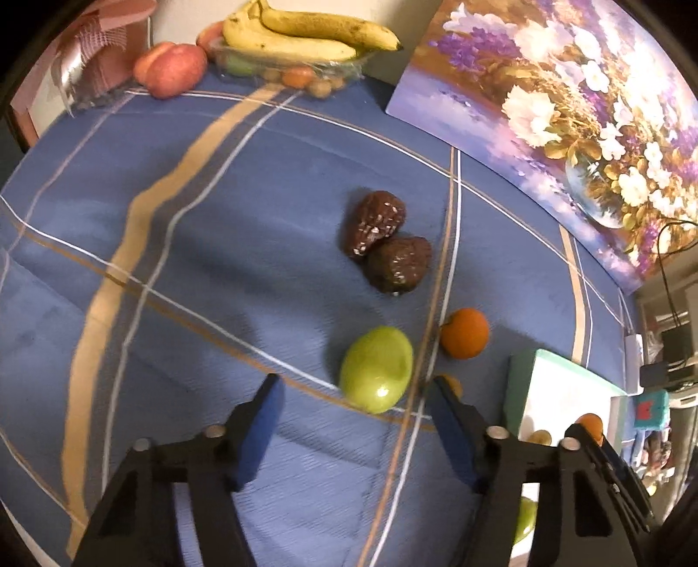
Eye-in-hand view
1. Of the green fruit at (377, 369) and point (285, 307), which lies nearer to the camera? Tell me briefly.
The green fruit at (377, 369), it seems.
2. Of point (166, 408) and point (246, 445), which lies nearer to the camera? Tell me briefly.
Point (246, 445), it seems.
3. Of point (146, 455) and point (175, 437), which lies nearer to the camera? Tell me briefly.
Point (146, 455), it seems.
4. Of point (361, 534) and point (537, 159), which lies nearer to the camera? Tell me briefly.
Point (361, 534), it seems.
